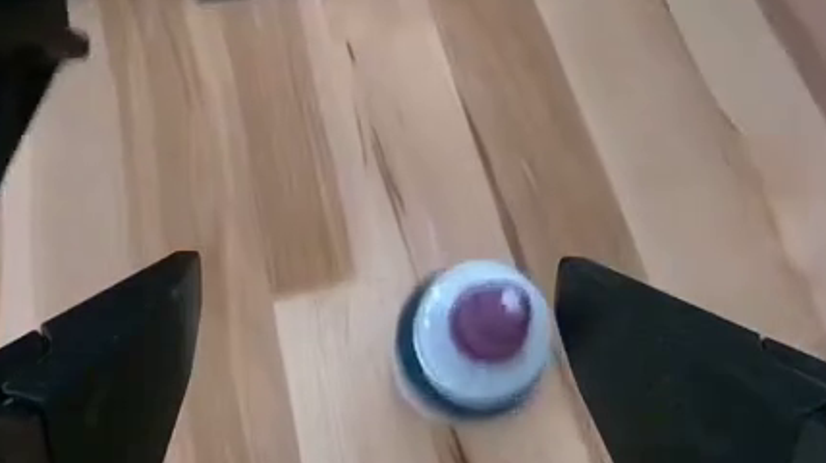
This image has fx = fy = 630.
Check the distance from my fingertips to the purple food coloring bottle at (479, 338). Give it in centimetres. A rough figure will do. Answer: 2 centimetres.
